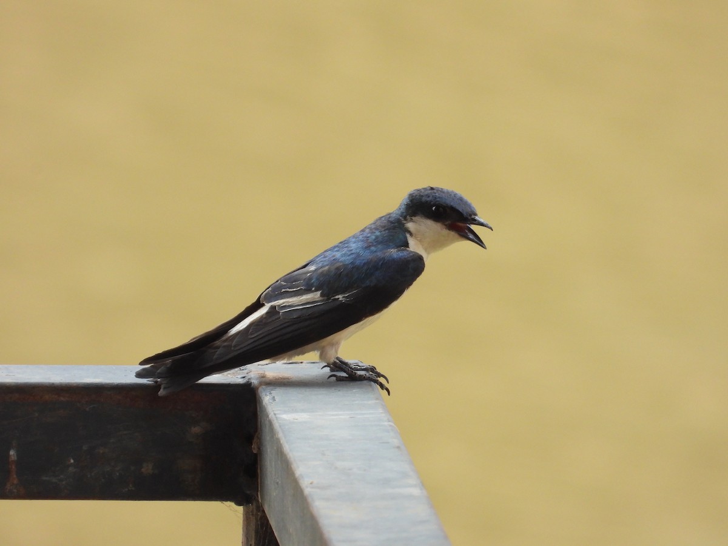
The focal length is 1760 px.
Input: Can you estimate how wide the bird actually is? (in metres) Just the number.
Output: 0.052
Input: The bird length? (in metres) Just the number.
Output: 0.123
